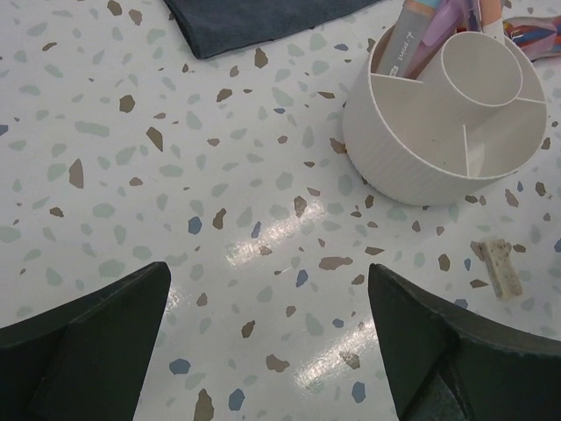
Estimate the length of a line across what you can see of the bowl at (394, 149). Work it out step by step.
Actual size ~ 12.6 cm
Opposite edges: (440, 203), (448, 38)
Size in the image = sqrt((448 - 440)**2 + (203 - 38)**2) = 165 px
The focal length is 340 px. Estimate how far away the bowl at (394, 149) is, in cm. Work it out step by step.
Distance from the camera = focal length * actual size / size in the image = 340 * 12.6 / 165 = 26.0 cm
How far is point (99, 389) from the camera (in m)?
0.091
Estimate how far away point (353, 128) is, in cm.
28.2
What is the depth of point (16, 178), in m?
0.286
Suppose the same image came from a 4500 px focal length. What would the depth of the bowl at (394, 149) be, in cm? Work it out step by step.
Distance from the camera = focal length * actual size / size in the image = 4500 * 12.6 / 165 = 343.6 cm
